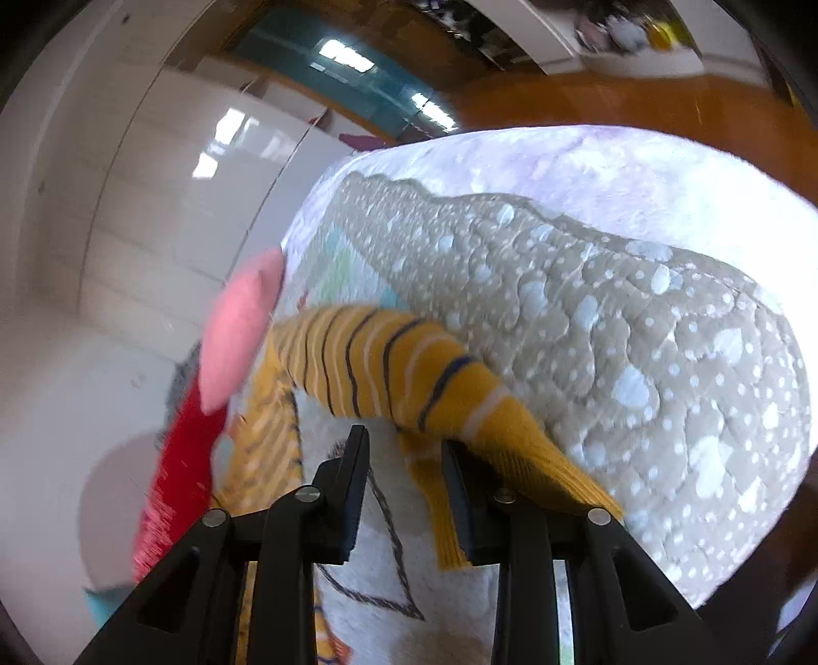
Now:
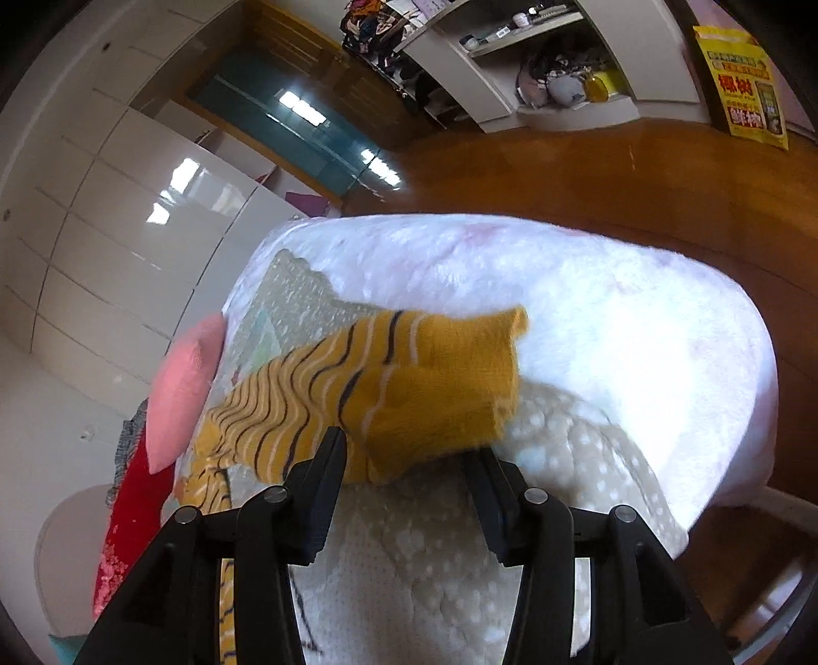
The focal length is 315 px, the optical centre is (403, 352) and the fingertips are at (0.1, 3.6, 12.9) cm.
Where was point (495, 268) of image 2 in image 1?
[637, 157]
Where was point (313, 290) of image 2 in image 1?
[402, 196]
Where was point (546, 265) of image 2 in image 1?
[691, 159]
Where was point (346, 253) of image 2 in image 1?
[439, 158]
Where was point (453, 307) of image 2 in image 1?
[600, 190]
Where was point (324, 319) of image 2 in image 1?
[424, 218]
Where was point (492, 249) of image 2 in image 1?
[628, 142]
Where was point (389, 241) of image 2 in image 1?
[495, 141]
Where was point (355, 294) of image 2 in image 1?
[462, 190]
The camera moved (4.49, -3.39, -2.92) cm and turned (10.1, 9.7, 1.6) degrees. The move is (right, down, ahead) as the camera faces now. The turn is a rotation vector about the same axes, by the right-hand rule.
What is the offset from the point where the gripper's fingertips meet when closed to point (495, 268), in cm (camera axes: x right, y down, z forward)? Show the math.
Same point in image 1: (637, 157)
Lens distortion: too large to triangulate
Depth ≈ 16.4 cm
Right of the camera ≈ 5.0 cm
Down from the camera ≈ -4.6 cm
Offset = (right, down, depth) - fingertips = (5.0, -4.6, 16.4) - (0.1, 3.6, 12.9) = (4.9, -8.2, 3.5) cm
If I closed now, would that point be between the fingertips? no
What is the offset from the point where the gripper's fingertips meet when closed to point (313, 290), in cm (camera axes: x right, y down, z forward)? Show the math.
Same point in image 1: (402, 196)
Lens distortion: too large to triangulate
Depth ≈ 35.2 cm
Right of the camera ≈ -10.5 cm
Down from the camera ≈ -7.2 cm
Offset = (right, down, depth) - fingertips = (-10.5, -7.2, 35.2) - (0.1, 3.6, 12.9) = (-10.6, -10.8, 22.3) cm
If I closed now, would that point be between the fingertips? no
